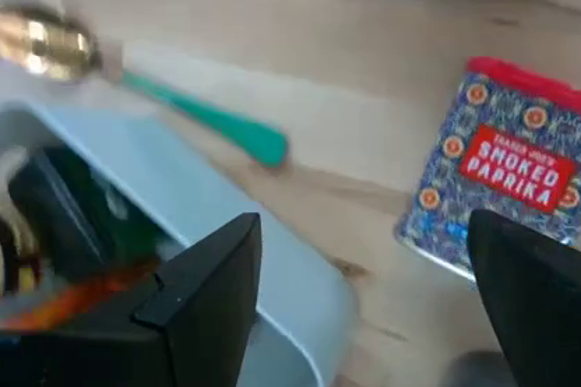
If only the gripper can be moved, which way, left or right, should it go in the camera image to line up with the green handle?
left
In a left-right mirrored copy of this photo, which side shows the smoked paprika tin at (531, 147), right or left?
left
If the gripper must avoid moving toward the green handle, should it shift right or left in the camera image?
right
